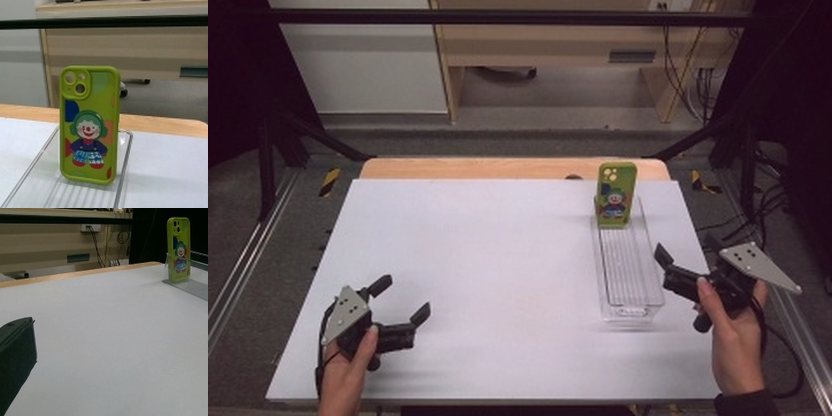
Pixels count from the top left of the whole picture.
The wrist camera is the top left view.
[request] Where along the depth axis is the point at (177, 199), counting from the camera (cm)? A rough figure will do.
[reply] Approximately 31 centimetres.
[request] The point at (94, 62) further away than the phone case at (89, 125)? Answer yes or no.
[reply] Yes
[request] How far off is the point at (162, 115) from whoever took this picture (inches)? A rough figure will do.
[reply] 72 inches or so.
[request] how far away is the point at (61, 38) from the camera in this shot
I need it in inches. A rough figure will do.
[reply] 59 inches.
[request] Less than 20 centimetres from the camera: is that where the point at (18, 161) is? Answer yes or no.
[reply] No
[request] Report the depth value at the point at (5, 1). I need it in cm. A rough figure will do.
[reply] It's about 141 centimetres away.
